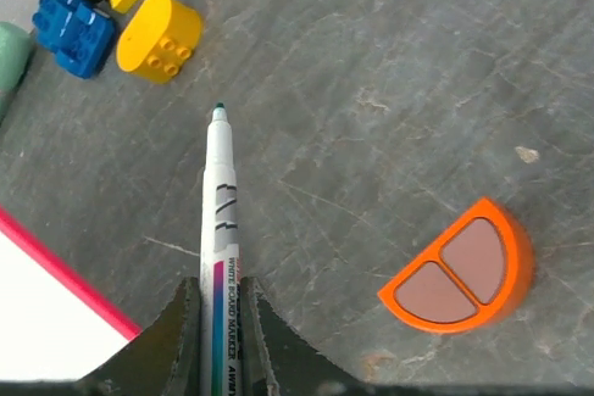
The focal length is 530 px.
Prompt: Suppose the fingers open to 8cm. Is the blue toy brick seen at <73, 27> too wide to slip between them? Answer yes or no.
Response: No.

Prompt: Considering the location of the yellow plastic block seen at <160, 37>, what displacement along the camera's left/right, up/down and forward/back would the blue toy brick seen at <73, 27> need to reach it? (Unit: centimeters) No need to be exact. Positive means right and up and forward.
Response: [+8, -4, -8]

Prompt: is the yellow plastic block seen at <160, 37> more than 11cm across
Answer yes or no.
Response: No.

